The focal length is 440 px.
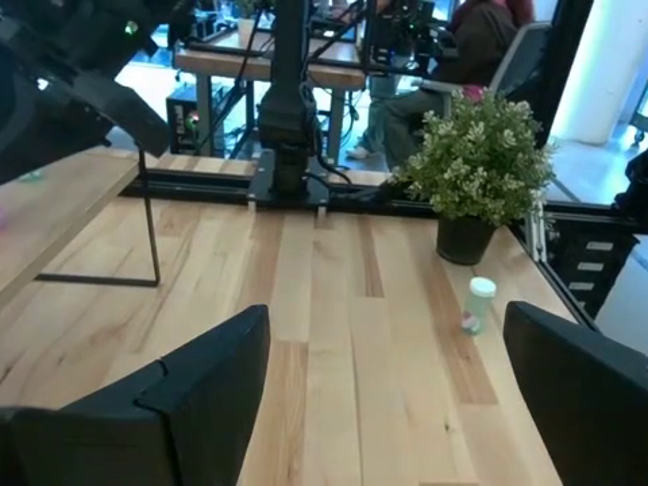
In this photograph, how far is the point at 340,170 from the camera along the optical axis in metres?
0.804

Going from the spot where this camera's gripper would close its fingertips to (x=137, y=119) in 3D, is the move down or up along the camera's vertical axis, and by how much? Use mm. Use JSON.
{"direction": "up", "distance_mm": 91}

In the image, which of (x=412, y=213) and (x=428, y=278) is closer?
(x=428, y=278)

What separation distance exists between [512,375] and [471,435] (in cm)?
9.3

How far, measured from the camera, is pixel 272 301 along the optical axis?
49.6cm

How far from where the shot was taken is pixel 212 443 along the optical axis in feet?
0.242

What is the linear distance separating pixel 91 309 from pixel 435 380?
356mm

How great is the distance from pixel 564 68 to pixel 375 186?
0.329 m

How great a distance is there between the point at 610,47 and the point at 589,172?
1.297m

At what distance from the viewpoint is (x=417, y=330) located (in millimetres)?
473

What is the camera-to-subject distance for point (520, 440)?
35.9 cm

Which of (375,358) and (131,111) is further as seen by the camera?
(375,358)

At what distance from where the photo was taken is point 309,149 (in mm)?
662

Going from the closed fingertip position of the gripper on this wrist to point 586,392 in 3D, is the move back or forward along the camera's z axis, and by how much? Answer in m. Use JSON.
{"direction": "back", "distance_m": 0.036}

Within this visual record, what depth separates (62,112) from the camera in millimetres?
273

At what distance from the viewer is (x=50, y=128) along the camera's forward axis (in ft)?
0.924

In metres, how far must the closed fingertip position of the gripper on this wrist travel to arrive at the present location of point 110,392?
0.064

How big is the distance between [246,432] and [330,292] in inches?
16.97

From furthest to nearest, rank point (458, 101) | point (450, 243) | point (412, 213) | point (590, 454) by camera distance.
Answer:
point (412, 213), point (450, 243), point (458, 101), point (590, 454)

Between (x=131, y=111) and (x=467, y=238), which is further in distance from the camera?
(x=467, y=238)

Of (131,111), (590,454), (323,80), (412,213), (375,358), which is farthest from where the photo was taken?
(323,80)

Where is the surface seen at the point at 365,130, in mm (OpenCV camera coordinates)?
(264, -711, 2755)

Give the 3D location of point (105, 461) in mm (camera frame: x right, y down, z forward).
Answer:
(-23, 24, 48)

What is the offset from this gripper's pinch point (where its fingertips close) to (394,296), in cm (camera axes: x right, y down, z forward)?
(7.0, 4.4, 41.3)

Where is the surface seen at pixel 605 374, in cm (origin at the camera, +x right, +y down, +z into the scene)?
(4.6, 2.1, 6.8)

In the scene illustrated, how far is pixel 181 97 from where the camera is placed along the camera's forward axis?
249.4 centimetres

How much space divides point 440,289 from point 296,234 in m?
0.218
